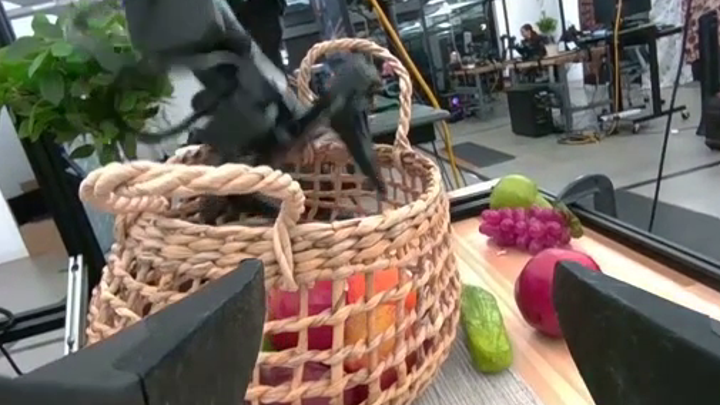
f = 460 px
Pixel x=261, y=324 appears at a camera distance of 0.10 m.
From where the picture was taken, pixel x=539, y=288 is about 0.41 m away.
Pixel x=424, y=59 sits 5.19 m from the camera.
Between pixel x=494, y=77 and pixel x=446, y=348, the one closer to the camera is pixel x=446, y=348.
